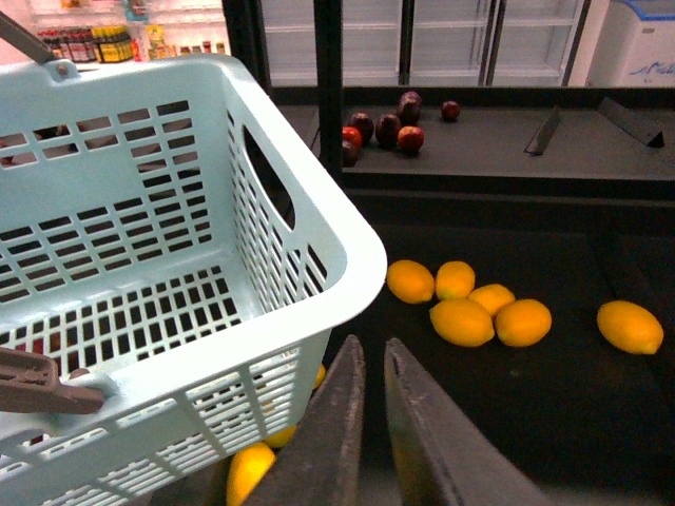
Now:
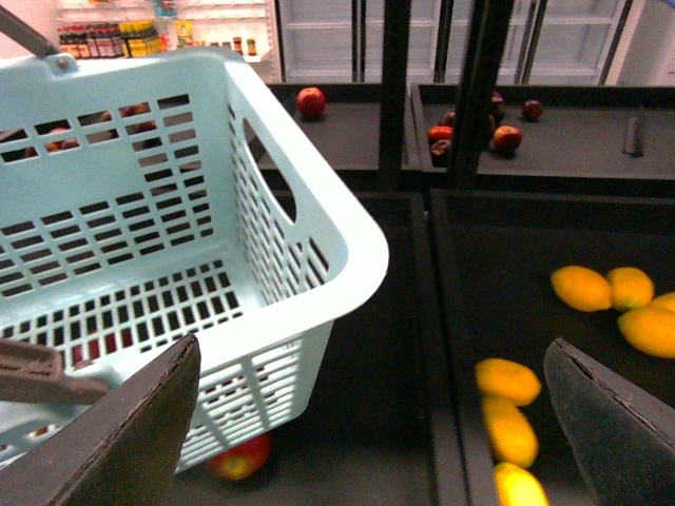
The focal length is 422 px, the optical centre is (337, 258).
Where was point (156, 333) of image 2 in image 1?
[153, 340]
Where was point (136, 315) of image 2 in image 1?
[133, 321]
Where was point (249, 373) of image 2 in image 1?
[246, 381]
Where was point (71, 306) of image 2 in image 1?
[67, 312]
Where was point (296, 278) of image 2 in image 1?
[295, 285]
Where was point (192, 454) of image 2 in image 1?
[188, 463]
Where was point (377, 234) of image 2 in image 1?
[375, 242]
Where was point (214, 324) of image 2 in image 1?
[212, 331]
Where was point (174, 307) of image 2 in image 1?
[172, 313]
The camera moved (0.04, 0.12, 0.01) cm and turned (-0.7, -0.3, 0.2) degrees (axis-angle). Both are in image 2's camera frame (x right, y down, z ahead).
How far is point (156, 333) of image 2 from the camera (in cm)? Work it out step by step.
In image 1: (153, 340)
Lens distortion: small
Without the rotation = (153, 340) rotated by (0.7, 0.3, -0.2) degrees = (156, 335)
Disparity in y = 335 - 333 = 2 px, too small to triangulate
Depth ≈ 37.6 cm
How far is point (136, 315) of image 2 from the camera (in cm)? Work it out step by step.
In image 1: (133, 321)
Lens distortion: small
Without the rotation = (133, 321) rotated by (0.7, 0.3, -0.2) degrees = (136, 316)
Disparity in y = 316 - 315 = 1 px, too small to triangulate
Depth ≈ 39.1 cm
